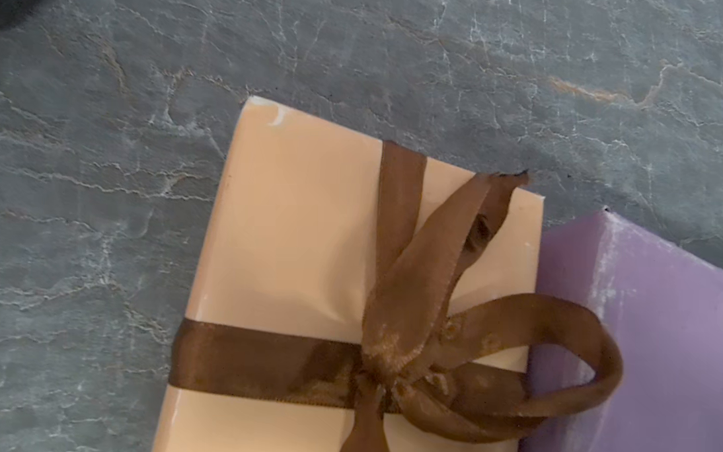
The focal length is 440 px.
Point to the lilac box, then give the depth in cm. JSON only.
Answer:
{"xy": [665, 415], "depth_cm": 17.0}

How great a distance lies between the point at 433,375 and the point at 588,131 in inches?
8.66

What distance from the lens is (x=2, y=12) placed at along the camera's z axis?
0.184 metres

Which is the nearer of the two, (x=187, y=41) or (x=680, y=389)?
(x=680, y=389)

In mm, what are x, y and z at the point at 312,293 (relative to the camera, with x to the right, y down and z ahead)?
(-16, 21, 145)

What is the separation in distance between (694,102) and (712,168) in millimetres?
47

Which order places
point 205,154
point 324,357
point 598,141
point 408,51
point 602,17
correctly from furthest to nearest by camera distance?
1. point 602,17
2. point 598,141
3. point 408,51
4. point 205,154
5. point 324,357

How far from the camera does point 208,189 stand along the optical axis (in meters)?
0.209

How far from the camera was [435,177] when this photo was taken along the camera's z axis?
167 mm

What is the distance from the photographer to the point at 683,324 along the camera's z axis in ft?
0.598

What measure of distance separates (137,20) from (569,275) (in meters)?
0.222

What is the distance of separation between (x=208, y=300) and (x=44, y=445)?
0.350 ft

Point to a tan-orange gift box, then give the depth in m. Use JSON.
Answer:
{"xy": [275, 251], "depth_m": 0.143}

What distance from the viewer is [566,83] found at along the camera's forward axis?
0.977ft

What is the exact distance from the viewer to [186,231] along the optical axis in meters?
0.202

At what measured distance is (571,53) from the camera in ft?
0.998

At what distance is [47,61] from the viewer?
196mm

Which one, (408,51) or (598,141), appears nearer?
(408,51)

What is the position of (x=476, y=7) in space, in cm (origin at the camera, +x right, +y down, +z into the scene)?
(6.9, -12.4, 28.4)
